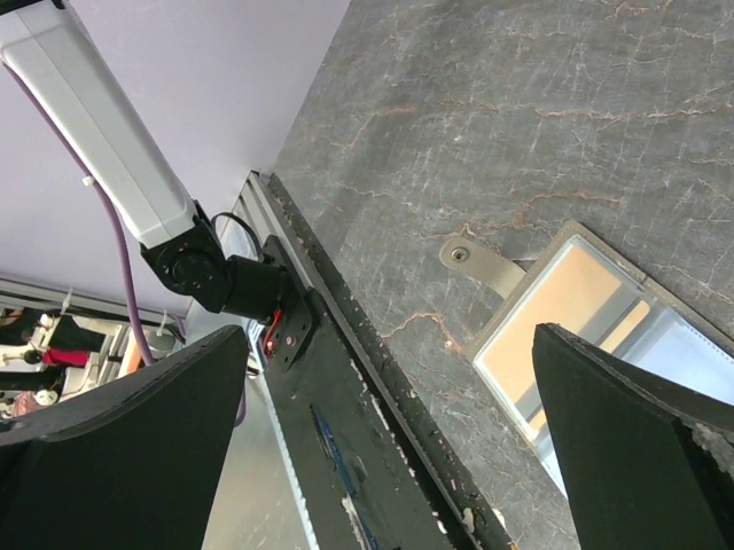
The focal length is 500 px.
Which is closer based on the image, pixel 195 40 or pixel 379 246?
pixel 379 246

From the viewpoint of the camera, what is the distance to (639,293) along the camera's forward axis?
223 millimetres

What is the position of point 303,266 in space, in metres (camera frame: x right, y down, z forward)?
(-0.068, -0.009, 0.541)

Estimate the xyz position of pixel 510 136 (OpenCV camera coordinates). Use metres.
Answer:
(0.098, -0.094, 0.332)

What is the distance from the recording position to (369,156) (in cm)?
49.1

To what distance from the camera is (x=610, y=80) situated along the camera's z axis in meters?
0.277

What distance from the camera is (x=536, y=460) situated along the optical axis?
25.2cm

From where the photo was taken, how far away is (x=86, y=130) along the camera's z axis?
0.396 meters

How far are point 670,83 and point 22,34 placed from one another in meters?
0.415

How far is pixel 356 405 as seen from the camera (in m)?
0.396

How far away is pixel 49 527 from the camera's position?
68 mm

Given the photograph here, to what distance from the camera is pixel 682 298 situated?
0.213 meters

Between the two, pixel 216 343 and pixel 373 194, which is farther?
pixel 373 194

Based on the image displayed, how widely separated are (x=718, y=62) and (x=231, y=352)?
0.844 feet

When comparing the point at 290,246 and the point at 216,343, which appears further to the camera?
the point at 290,246

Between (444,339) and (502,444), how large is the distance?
8.3 cm

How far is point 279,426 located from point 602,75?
1.317 ft
